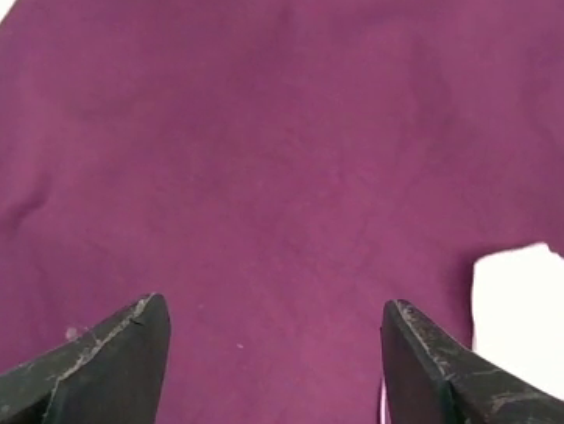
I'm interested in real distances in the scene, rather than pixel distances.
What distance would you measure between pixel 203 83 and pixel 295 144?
4.9 cm

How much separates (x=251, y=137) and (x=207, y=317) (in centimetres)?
8.3

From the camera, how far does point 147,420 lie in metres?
0.128

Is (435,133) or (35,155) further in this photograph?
(435,133)

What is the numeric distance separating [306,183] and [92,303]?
0.108 metres

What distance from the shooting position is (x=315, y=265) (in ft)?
0.917

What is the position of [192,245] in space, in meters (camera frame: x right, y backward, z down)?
(-0.040, -0.273, 0.015)

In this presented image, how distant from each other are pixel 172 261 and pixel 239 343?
0.047 m

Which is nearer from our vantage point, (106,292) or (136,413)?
(136,413)

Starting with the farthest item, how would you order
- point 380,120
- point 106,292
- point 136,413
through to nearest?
point 380,120 > point 106,292 > point 136,413

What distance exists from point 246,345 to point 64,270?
86 millimetres

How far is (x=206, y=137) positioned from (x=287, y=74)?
0.048 metres

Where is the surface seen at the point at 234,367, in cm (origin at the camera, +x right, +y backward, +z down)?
(-2.1, -27.1, 6.9)

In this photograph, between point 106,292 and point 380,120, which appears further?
point 380,120

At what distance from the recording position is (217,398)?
10.60 inches

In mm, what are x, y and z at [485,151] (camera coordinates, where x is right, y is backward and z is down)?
(98, -294, -29)

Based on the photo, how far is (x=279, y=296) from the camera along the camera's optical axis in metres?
0.276

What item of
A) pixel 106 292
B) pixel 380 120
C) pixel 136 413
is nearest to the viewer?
pixel 136 413

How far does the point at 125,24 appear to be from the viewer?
0.277 metres

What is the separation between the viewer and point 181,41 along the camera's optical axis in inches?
11.01

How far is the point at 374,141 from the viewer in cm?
28.7

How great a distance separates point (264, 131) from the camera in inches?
11.07

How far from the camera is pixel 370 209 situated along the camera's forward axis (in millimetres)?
285
